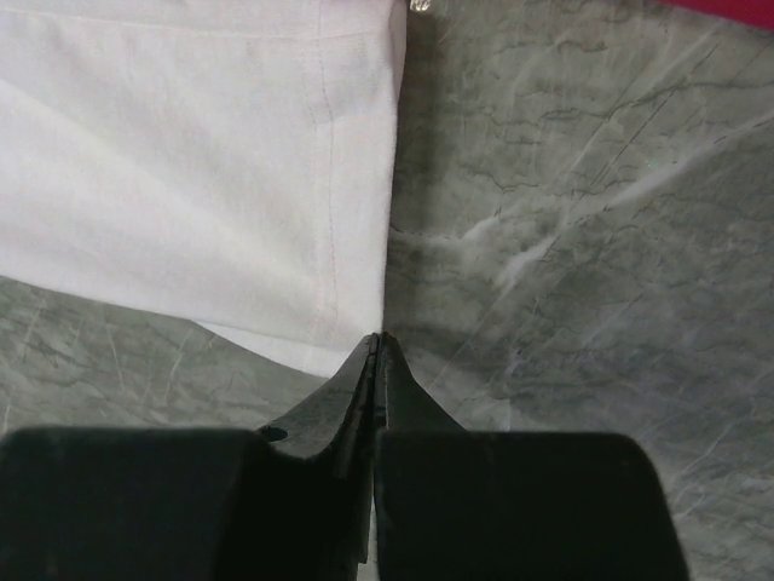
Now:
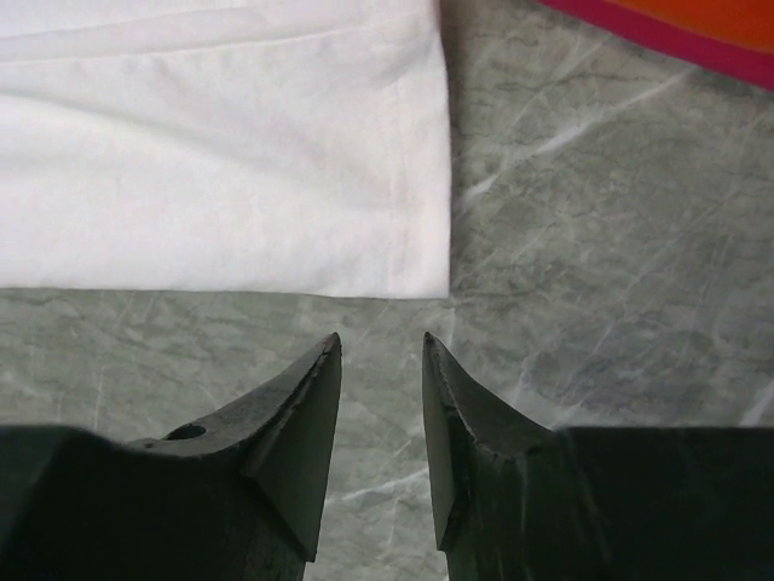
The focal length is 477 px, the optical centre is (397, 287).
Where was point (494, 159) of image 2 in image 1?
[548, 216]
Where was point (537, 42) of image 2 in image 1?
[603, 45]
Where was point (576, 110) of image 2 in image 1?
[669, 140]
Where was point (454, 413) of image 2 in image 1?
on the gripper
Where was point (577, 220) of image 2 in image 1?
[676, 292]
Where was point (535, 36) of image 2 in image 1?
[599, 36]
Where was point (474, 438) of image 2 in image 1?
on the gripper
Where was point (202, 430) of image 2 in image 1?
on the gripper
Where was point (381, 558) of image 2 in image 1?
out of view
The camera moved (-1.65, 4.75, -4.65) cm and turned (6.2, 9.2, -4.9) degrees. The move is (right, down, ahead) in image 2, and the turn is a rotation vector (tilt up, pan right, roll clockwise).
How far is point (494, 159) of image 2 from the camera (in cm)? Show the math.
Same point in image 1: (548, 216)
Lens distortion: small
With the camera's turn undone = (548, 216) rotated by (-6.2, -9.2, 4.9) degrees = (469, 279)
Shift in y = 279 − 159 = 120 px
Pixels from centre = 279 − 287 = -8 px
Depth = (focal length × move down − pixels from centre × move ahead) ÷ shift = (477 × 4.75 − (-8) × (-4.65)) ÷ 120 = (2265.75 − 37.2) ÷ 120 = 2228.55 ÷ 120 = 18.6 cm
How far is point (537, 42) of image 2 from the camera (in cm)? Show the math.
Same point in image 1: (603, 45)
Lens distortion: small
With the camera's turn undone = (603, 45) rotated by (-6.2, -9.2, 4.9) degrees = (526, 131)
Shift in y = 131 − 42 = 89 px
Pixels from centre = 131 − 287 = -156 px
Depth = (focal length × move down − pixels from centre × move ahead) ÷ shift = (477 × 4.75 − (-156) × (-4.65)) ÷ 89 = (2265.75 − 725.4) ÷ 89 = 1540.35 ÷ 89 = 17.3 cm
